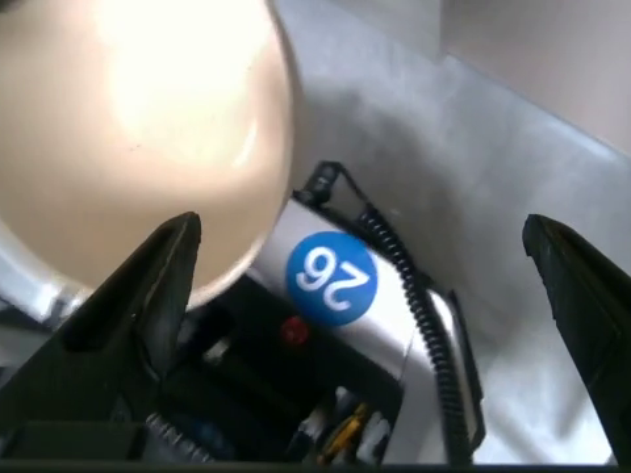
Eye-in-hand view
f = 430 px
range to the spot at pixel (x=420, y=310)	414 mm
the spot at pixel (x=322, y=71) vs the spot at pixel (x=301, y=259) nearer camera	the spot at pixel (x=301, y=259)
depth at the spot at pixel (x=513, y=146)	601 mm
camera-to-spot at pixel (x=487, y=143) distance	610 mm
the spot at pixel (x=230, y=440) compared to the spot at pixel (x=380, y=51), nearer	the spot at pixel (x=230, y=440)
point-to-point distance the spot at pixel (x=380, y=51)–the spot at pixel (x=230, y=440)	562 mm
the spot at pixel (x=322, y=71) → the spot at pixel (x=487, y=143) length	270 mm
